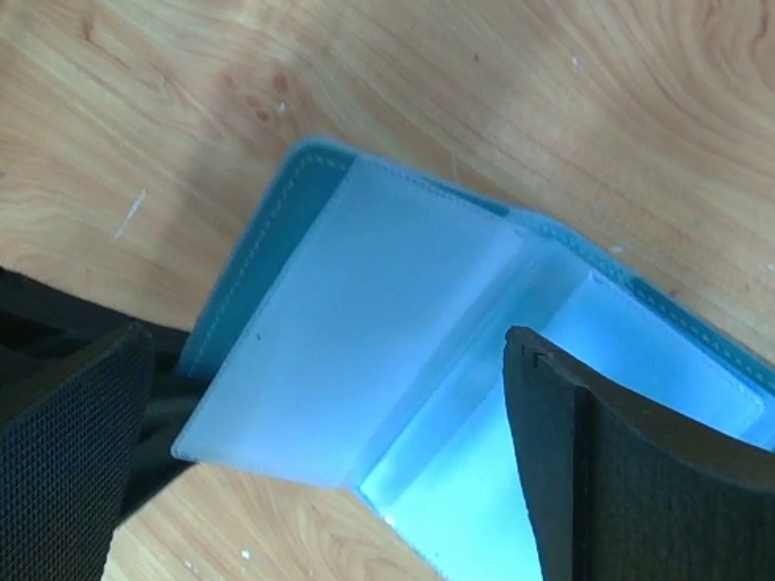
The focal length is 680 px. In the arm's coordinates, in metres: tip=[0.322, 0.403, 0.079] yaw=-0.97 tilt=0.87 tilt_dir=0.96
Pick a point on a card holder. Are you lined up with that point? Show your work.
Card holder: at (390, 269)
Going straight down, the gripper lands at: (364, 329)
Error right in the image ≈ 0.007 m
Error up in the image ≈ 0.016 m
Image right, in the arm's axes = (cos(yaw), sin(yaw)) = (cos(-0.97), sin(-0.97)) = (0.565, -0.825)
Image up, in the arm's axes = (-sin(yaw), cos(yaw)) = (0.825, 0.565)
Move = error right × image right + error up × image up = 0.007 × (0.565, -0.825) + 0.016 × (0.825, 0.565) = (0.017, 0.003) m
Goal = tip + move = (0.322, 0.403) + (0.017, 0.003) = (0.339, 0.406) m
Length of the move = √(0.017² + 0.003²) = 0.017 m
Lined up (within 0.02 m)? 0.017 < 0.02, so yes
